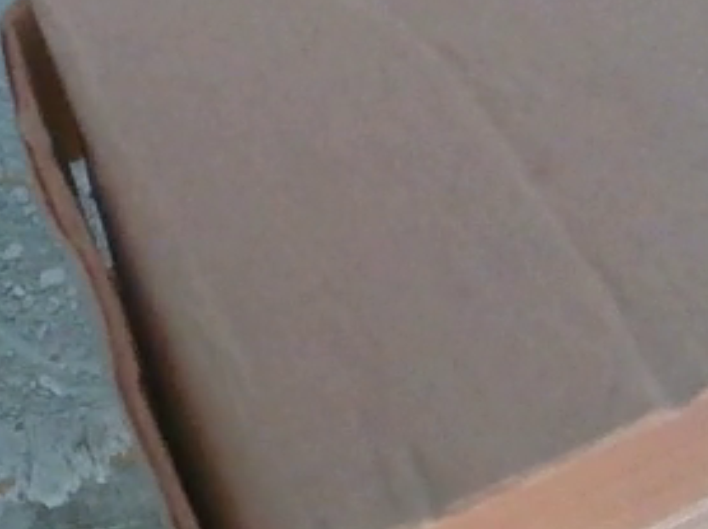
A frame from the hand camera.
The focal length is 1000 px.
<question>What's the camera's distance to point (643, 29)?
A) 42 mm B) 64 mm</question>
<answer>B</answer>
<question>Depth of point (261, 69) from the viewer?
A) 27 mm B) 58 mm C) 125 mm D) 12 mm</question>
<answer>B</answer>
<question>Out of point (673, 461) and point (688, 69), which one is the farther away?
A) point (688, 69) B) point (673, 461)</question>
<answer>B</answer>
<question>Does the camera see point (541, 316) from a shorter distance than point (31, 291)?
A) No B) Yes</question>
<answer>B</answer>
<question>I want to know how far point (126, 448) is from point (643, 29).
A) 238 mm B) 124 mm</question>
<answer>B</answer>
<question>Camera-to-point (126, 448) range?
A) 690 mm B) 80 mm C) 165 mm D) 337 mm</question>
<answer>C</answer>
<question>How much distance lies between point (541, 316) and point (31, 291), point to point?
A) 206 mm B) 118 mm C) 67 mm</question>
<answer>B</answer>
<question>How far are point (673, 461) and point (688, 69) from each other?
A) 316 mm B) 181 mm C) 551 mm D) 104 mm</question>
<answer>D</answer>
